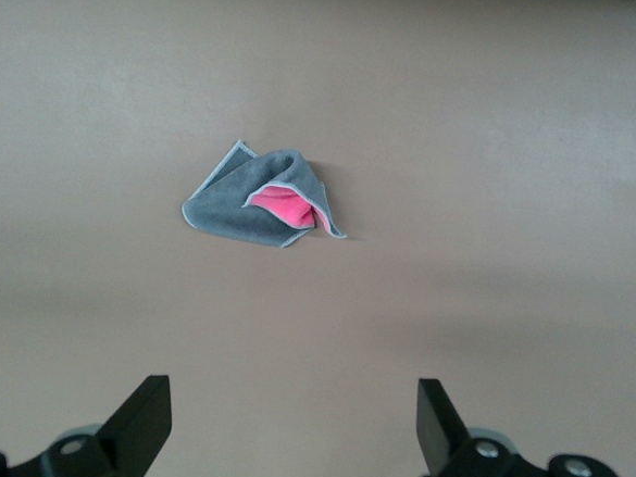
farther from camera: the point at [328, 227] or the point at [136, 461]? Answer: point at [328, 227]
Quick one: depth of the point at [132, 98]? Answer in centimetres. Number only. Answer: 53.6
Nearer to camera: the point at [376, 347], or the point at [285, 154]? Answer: point at [285, 154]
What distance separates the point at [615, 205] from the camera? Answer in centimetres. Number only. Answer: 55.0
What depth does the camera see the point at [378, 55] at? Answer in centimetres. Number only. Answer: 52.5
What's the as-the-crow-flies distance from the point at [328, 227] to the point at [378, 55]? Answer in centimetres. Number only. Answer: 22.8
